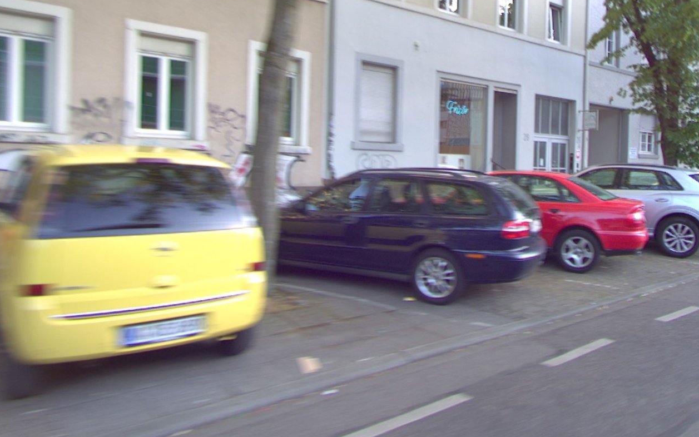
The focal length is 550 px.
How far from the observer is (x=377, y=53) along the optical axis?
1232cm

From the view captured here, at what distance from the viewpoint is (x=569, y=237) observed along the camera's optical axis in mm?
7995

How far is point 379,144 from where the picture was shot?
1258cm

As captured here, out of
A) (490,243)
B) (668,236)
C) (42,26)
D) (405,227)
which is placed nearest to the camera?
(490,243)

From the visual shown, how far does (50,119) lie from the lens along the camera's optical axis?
29.6 ft

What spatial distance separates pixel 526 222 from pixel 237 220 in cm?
330

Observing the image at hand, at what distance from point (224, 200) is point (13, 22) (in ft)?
21.6

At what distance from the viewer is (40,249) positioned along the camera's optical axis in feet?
11.6

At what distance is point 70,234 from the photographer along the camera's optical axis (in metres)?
3.58

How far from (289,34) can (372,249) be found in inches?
99.7

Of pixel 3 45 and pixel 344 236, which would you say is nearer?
pixel 344 236

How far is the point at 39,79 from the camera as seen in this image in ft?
30.0

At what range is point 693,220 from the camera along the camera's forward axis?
364 inches

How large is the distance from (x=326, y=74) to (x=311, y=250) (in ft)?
18.8

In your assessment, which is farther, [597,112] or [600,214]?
[597,112]

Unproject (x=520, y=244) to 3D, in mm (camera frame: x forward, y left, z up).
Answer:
(5926, -1871, -279)

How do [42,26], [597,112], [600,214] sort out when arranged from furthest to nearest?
[597,112] > [42,26] > [600,214]

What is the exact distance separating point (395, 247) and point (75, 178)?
3.61 m

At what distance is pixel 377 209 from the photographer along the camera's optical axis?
21.6ft

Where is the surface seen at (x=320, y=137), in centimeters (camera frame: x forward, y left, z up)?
(1172, 61, 166)

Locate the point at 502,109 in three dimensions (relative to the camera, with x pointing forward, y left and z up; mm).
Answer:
(15924, -4564, 3107)

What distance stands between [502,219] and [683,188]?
5562 mm

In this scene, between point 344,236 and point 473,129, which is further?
point 473,129
